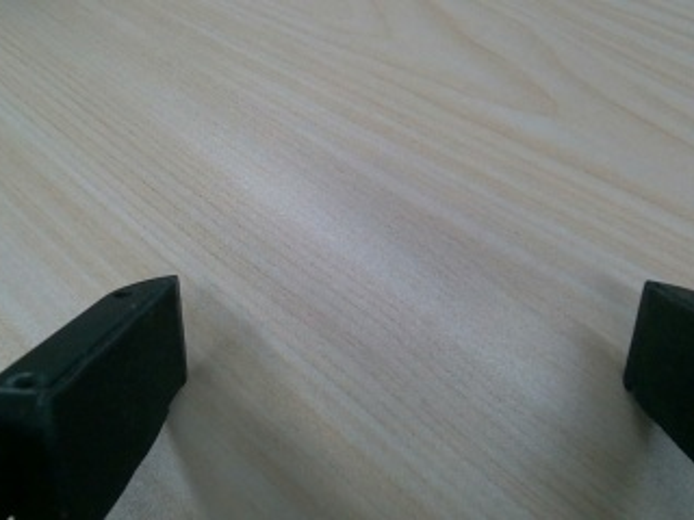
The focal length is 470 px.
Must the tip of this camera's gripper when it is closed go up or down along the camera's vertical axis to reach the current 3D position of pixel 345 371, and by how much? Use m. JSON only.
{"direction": "down", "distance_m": 0.017}

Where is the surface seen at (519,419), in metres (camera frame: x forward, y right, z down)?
(0.095, 0.035, 0.033)

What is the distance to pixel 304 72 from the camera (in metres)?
0.141

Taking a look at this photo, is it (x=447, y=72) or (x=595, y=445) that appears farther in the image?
(x=447, y=72)

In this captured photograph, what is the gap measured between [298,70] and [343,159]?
0.037m

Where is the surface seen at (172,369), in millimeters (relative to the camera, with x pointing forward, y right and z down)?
(80, -30, 19)

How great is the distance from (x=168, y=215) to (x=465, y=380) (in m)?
0.081

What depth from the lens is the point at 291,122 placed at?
5.22 inches

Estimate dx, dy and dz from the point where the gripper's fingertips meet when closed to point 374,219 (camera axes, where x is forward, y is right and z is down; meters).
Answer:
(0.006, -0.004, -0.016)

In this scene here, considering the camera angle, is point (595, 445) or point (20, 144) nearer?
point (595, 445)

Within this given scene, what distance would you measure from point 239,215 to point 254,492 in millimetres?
63

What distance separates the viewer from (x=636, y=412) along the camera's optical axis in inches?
3.76

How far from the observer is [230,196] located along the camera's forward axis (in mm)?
122

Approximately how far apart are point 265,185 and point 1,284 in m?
0.066

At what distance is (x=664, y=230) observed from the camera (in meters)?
0.115

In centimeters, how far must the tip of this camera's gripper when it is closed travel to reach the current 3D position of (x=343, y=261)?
1.4

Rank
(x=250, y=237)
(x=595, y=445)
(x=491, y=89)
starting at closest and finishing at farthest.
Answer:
(x=595, y=445) < (x=250, y=237) < (x=491, y=89)

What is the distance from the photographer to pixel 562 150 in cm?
12.7

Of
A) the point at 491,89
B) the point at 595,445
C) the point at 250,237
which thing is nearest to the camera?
the point at 595,445

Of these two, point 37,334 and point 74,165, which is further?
point 74,165

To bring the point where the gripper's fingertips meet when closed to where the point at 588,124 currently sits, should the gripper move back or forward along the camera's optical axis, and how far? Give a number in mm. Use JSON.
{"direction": "forward", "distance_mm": 18}

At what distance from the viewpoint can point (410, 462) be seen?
9.2 cm

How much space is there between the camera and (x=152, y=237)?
11.6cm

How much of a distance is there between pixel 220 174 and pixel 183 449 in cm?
6.8

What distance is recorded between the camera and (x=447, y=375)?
0.328ft

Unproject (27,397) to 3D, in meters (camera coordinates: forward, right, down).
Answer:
(0.052, -0.035, 0.015)

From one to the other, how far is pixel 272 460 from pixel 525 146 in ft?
0.331
